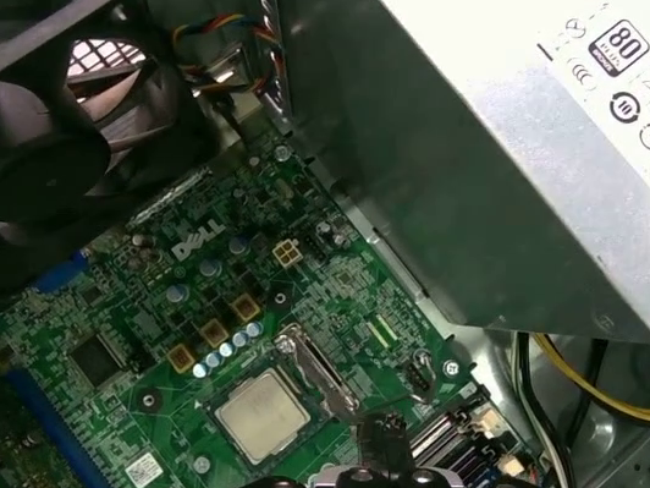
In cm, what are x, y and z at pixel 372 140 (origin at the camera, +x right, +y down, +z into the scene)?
(1.6, -3.4, 16.0)

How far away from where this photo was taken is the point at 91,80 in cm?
15.1

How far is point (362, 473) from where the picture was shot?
4.18 inches

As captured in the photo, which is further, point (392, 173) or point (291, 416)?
point (291, 416)

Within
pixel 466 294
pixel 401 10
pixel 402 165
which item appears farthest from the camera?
pixel 466 294

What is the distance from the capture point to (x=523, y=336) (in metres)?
0.22

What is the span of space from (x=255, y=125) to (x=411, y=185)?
0.10 metres

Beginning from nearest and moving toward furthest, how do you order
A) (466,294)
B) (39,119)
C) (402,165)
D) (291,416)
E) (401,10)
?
(401,10) < (39,119) < (402,165) < (466,294) < (291,416)

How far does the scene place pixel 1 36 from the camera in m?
0.10

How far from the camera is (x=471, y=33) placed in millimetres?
98

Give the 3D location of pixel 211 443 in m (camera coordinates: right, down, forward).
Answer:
(-0.051, 0.091, 0.221)

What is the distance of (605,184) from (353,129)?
0.09 metres

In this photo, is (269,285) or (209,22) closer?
(209,22)

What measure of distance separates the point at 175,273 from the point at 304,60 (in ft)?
0.39

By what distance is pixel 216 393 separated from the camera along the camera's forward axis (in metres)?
0.22

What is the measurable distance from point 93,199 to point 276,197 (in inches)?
3.42

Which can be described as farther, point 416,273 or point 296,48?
point 416,273

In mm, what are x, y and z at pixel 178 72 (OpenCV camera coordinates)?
(-40, -47, 135)

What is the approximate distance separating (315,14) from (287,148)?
0.11 m

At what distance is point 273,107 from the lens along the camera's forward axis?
24.5 centimetres

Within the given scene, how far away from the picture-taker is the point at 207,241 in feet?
0.77

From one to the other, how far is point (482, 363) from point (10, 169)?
209 mm

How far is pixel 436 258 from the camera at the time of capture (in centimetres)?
18.6
